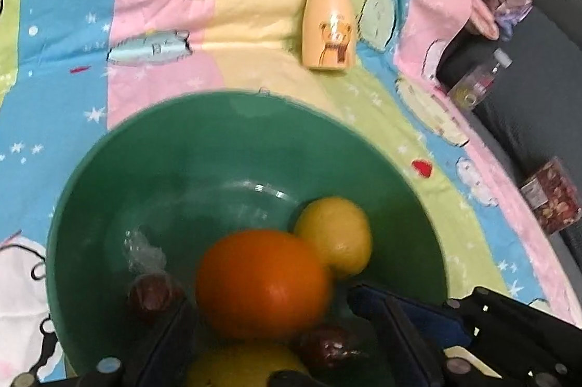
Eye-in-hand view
Query: In a vertically flipped version of this photo, is the green bowl at <196, 170> on the right or left?
Result: left
Query: Pulled directly away from the camera, would the yellow fruit at <334, 226> lead the way ahead of the orange at <262, 285>?
Result: yes
Query: With depth measured from the camera, does `depth(the bottle at <328, 43>) < depth(the yellow fruit at <334, 226>)` hold?
Result: no
